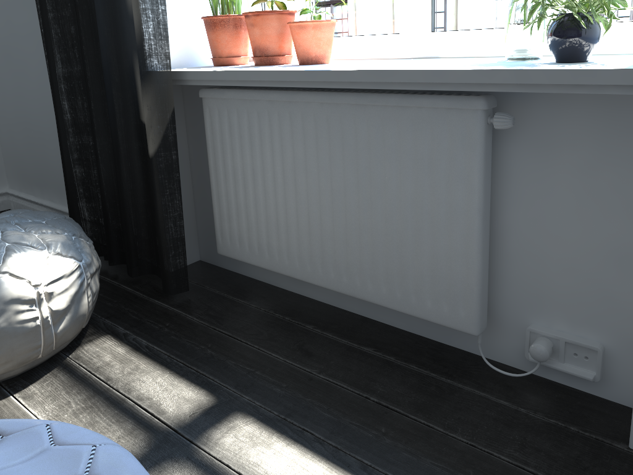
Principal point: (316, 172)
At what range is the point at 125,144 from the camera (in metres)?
1.89

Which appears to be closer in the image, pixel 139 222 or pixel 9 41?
pixel 139 222

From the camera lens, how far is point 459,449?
1.14m

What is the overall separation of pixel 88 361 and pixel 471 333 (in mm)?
1049

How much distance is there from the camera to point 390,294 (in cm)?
150

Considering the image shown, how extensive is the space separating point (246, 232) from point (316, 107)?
0.55 m

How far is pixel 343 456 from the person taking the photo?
1.13m

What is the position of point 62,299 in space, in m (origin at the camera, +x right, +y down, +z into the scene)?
(-0.69, 0.35, 1.48)

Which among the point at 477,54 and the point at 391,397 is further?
the point at 477,54

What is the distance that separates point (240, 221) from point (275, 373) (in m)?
0.57

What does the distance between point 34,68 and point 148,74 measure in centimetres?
118

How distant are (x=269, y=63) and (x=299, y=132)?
1.19 feet

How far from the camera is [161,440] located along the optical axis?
121 centimetres

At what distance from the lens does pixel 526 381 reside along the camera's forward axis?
1344 millimetres

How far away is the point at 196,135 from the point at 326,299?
30.7 inches

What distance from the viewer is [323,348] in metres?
1.53

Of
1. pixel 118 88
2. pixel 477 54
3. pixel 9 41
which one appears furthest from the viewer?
pixel 9 41

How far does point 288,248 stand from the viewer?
1719 millimetres

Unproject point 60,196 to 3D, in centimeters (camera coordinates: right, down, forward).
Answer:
(-125, 12, 266)

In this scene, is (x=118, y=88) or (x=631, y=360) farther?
(x=118, y=88)

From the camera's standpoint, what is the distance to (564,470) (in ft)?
3.51

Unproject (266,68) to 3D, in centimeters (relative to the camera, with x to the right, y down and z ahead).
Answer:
(-15, -32, 165)

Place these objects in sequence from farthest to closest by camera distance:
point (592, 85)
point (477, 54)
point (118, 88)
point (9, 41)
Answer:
point (9, 41) → point (118, 88) → point (477, 54) → point (592, 85)
